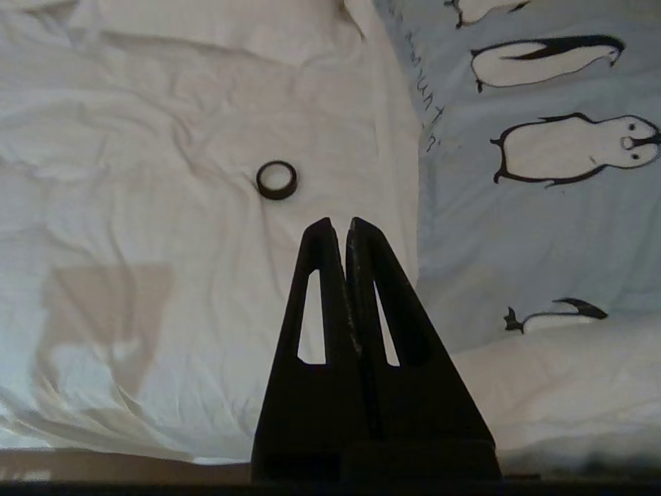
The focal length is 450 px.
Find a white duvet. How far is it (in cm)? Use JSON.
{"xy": [82, 243], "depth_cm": 54.8}
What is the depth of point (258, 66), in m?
0.747
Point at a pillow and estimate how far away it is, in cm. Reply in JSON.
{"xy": [281, 29], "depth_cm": 73.5}
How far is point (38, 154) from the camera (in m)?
0.625
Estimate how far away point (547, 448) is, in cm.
48.0
